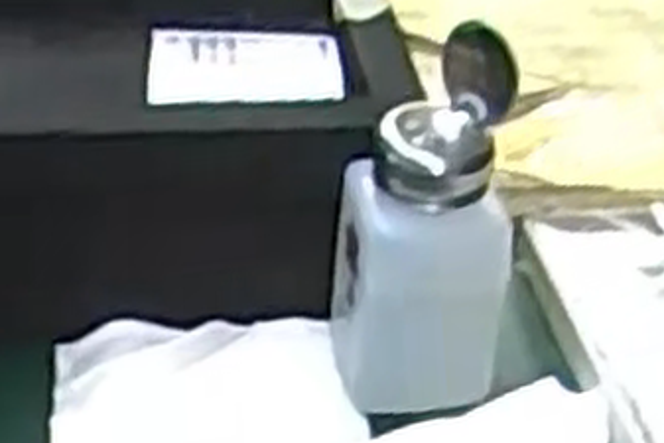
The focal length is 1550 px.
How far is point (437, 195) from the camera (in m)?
0.51
